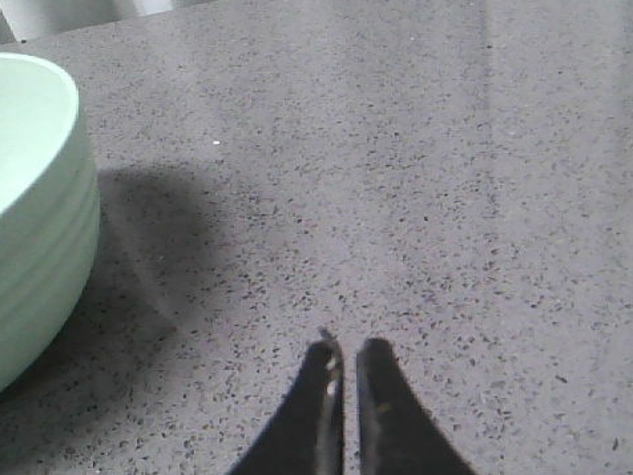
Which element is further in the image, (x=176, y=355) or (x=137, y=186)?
(x=137, y=186)

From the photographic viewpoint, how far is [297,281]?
295 mm

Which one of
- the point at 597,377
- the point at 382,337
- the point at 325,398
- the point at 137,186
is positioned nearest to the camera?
the point at 325,398

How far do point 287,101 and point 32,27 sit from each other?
1.068 feet

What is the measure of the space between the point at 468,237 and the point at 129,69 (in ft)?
1.090

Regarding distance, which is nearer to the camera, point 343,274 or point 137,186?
point 343,274

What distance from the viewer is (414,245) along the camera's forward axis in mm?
298

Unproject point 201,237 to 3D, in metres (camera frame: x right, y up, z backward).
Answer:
(-0.058, 0.000, -0.333)

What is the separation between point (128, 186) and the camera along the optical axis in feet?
1.252

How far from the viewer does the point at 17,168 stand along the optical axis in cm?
32.6

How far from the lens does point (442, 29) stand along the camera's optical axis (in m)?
0.460

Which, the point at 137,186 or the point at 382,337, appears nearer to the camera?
the point at 382,337

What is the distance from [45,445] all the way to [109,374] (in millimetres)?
34

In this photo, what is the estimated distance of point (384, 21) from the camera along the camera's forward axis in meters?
0.488

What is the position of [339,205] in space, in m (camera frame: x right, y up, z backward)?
(0.012, 0.016, -0.330)

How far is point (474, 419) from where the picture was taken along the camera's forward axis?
0.742 ft

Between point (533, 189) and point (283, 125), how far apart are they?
0.162 metres

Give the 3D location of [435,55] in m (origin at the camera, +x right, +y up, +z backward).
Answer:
(0.081, 0.123, -0.434)

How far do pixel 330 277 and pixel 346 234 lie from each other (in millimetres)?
29

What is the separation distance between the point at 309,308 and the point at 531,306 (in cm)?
9.2

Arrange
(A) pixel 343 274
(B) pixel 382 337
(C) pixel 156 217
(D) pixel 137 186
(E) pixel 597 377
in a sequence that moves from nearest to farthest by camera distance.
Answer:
(E) pixel 597 377, (B) pixel 382 337, (A) pixel 343 274, (C) pixel 156 217, (D) pixel 137 186

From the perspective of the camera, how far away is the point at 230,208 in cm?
34.7

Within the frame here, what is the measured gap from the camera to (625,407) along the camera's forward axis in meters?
0.218
